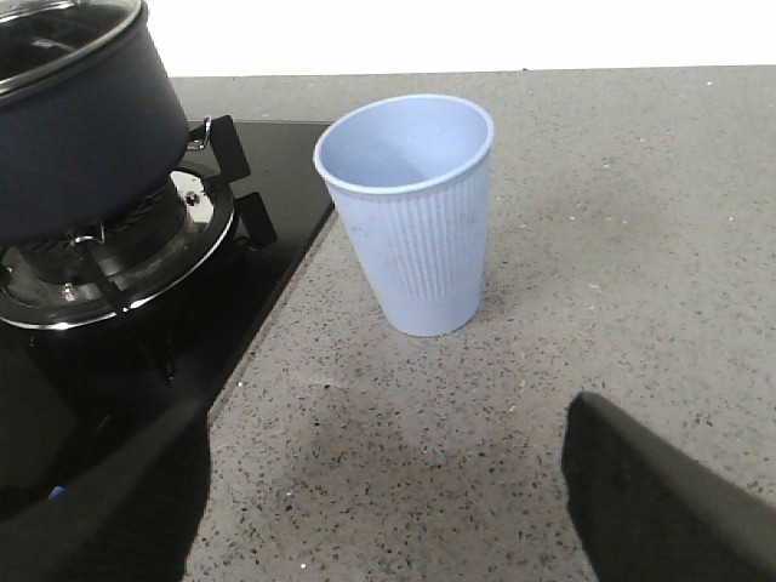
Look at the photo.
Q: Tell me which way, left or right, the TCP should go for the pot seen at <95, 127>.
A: Left.
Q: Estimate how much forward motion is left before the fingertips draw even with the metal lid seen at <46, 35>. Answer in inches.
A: About 13.3 inches.
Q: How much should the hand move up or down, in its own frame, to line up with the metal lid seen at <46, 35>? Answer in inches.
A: 3.2 inches up.
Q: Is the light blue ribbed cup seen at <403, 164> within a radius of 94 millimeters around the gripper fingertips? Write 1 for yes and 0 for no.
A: 0
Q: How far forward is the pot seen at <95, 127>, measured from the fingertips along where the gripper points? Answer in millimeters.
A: About 227 millimeters.
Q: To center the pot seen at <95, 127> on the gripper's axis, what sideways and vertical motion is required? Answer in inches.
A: 6.1 inches left and 1.4 inches up.
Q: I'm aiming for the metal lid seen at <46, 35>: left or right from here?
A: Left.
